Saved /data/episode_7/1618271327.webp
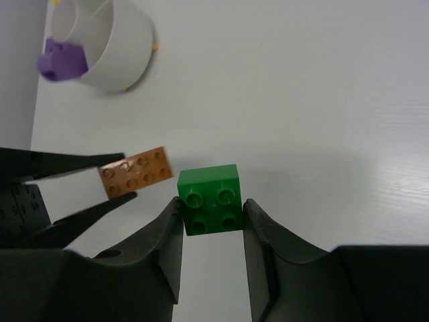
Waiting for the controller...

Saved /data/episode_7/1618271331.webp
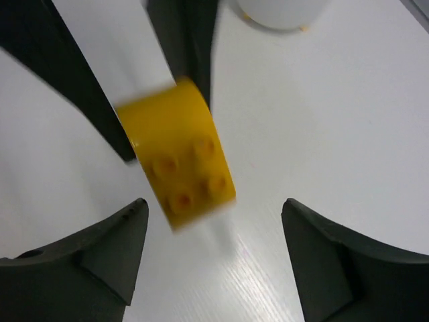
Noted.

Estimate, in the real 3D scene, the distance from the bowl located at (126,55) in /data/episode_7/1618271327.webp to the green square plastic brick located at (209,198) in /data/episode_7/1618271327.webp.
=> Around 32.1 cm
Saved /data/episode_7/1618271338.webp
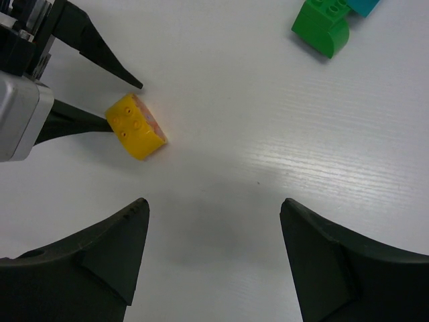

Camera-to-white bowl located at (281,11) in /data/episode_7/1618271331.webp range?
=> Around 34.6 cm
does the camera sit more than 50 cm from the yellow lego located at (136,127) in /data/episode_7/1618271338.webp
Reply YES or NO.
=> NO
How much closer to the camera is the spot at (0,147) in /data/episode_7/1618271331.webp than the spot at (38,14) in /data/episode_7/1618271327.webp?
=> 31.9 cm
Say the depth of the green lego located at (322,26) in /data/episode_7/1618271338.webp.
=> Around 22.5 cm
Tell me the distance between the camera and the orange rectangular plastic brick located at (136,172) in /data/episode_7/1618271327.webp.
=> Around 24.1 cm
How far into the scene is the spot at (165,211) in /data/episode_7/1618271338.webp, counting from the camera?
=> Around 27.3 cm
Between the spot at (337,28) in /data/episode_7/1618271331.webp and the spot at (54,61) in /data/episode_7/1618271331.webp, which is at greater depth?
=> The spot at (337,28) in /data/episode_7/1618271331.webp
